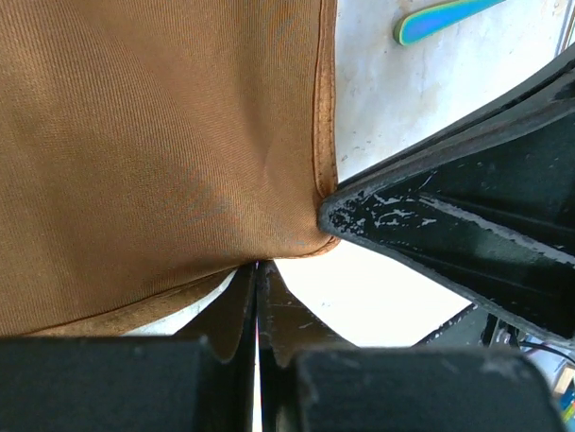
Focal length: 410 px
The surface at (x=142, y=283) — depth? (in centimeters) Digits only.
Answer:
11.9
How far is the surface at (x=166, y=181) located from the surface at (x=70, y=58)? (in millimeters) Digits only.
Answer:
38
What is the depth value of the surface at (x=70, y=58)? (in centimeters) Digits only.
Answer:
8.7
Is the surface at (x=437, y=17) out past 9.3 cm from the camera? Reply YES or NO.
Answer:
YES
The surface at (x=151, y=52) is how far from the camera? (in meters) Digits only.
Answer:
0.100
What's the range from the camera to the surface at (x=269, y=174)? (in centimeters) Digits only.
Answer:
13.4
